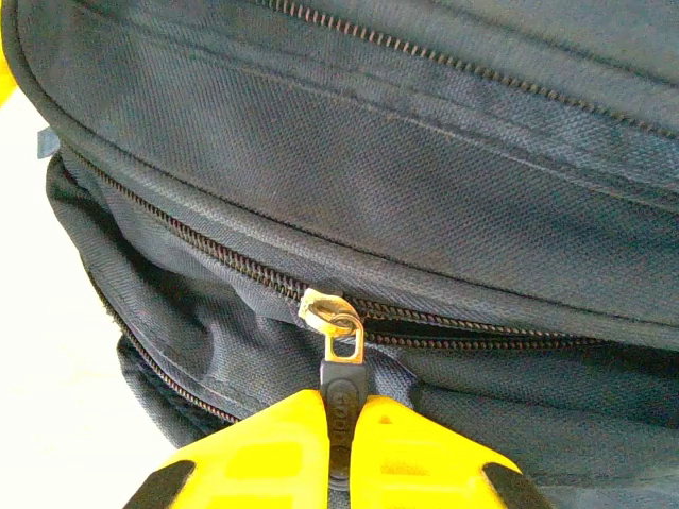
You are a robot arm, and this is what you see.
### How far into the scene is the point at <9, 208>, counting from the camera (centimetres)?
The camera is 30.8 cm from the point at <9, 208>.

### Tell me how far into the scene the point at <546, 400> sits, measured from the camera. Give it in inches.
Around 3.7 in.

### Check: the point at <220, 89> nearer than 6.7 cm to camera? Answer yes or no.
no

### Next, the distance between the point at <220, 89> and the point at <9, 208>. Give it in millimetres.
Approximately 308 mm.

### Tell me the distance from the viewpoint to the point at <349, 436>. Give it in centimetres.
The depth is 8.3 cm.

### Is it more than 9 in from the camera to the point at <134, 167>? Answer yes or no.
no

